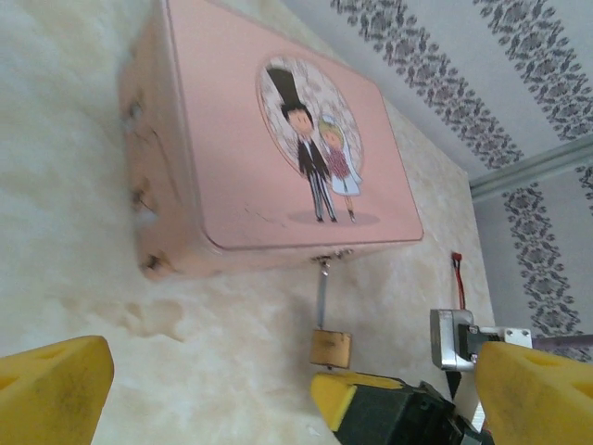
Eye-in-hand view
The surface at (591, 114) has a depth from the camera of 628 mm.
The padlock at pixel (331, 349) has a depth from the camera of 276 mm.
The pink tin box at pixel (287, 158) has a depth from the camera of 248 mm.
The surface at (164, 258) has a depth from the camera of 219 mm.
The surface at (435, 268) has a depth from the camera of 534 mm.
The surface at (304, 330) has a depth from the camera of 324 mm.
